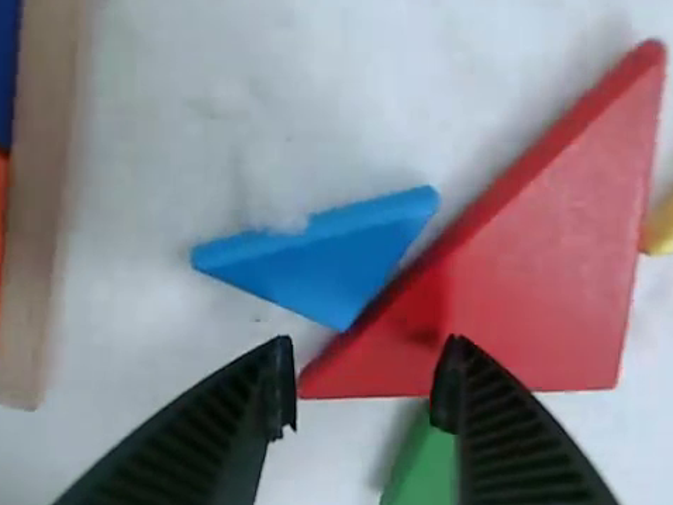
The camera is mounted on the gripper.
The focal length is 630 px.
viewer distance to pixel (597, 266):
0.120 meters
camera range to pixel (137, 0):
0.109 meters
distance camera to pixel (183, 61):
0.113 meters
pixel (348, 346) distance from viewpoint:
0.130 meters
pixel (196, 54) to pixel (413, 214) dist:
0.048 meters
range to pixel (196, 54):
0.113 meters
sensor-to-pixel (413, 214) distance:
0.116 meters
